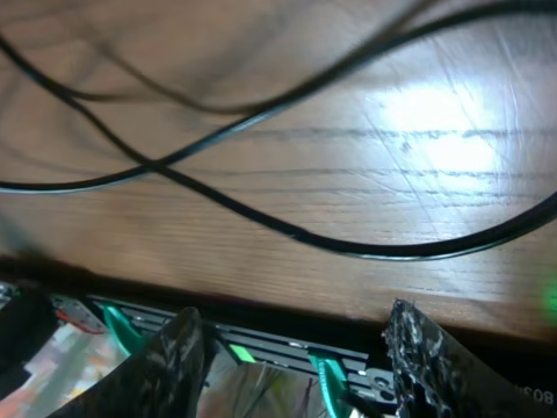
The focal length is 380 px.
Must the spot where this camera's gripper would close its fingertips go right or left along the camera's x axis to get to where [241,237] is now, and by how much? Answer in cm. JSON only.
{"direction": "left", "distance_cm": 2.4}

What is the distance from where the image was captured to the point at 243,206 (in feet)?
0.68

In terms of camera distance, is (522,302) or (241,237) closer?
(522,302)

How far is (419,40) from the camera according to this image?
0.374ft

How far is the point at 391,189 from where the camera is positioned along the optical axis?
15.7 centimetres

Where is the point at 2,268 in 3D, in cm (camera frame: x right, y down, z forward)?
(-35.4, 7.7, 48.8)

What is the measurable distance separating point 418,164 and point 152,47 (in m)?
0.12

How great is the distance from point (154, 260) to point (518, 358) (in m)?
0.25

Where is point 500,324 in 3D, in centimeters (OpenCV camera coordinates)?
(11.2, 5.8, 18.6)

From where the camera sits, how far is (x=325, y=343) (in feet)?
0.81

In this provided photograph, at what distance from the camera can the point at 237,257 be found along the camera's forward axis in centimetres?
24.5

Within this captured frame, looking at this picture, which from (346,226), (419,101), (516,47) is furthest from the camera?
(346,226)

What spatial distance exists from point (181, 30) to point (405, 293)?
0.541 feet

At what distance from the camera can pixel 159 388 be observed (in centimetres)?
7.1

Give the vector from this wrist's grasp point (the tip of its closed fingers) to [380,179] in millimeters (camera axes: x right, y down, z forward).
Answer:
(41, -47, 61)

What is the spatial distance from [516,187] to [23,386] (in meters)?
0.49

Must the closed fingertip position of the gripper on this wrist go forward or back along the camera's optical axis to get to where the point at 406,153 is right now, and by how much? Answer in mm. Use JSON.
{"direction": "forward", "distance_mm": 48}

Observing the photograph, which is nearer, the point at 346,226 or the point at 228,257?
the point at 346,226

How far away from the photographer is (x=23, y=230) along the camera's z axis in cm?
38.0

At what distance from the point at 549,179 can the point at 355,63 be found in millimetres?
78

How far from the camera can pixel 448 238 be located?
0.534 feet

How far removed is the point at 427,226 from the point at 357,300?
0.08 metres

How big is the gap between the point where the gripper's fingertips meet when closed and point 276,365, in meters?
0.22

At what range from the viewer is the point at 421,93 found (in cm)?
12.5

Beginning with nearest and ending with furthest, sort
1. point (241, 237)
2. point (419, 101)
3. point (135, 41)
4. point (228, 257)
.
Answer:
point (419, 101) < point (135, 41) < point (241, 237) < point (228, 257)

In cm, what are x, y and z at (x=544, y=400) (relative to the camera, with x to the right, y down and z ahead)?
(13.3, 9.5, 18.3)

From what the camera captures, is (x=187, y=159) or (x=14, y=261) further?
(x=14, y=261)
